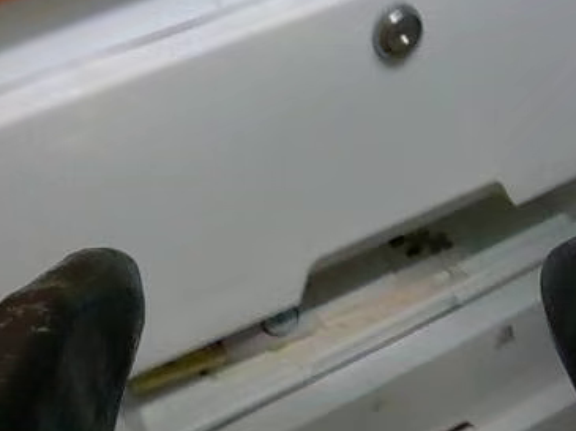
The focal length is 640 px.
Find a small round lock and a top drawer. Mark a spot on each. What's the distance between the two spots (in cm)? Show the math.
Small round lock: at (396, 32), depth ≈ 24.0 cm
Top drawer: at (273, 158), depth ≈ 25.4 cm
Difference in the image plane ≈ 6.5 cm
Depth difference = 25.4 - 24.0 = 1.4 cm
Straight-line distance = √(difference in the image plane² + depth difference²) = √(6.5² + 1.4²) = 6.6 cm
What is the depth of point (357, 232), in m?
0.301
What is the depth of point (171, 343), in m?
0.296
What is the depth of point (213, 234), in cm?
26.5
